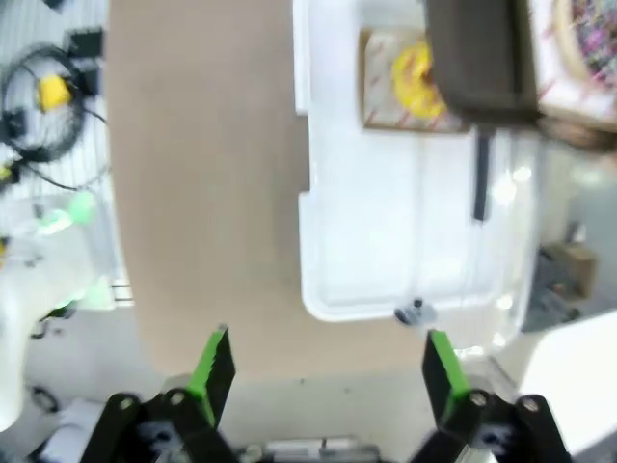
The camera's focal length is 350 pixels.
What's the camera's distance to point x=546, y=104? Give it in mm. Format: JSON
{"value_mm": 178}
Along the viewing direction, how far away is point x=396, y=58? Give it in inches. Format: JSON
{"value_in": 15.0}
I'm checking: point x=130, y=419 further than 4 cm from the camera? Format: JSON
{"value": true}
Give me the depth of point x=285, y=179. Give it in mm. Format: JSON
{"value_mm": 440}
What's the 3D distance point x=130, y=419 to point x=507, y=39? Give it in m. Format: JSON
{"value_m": 0.275}
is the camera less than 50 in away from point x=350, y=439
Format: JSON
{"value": false}
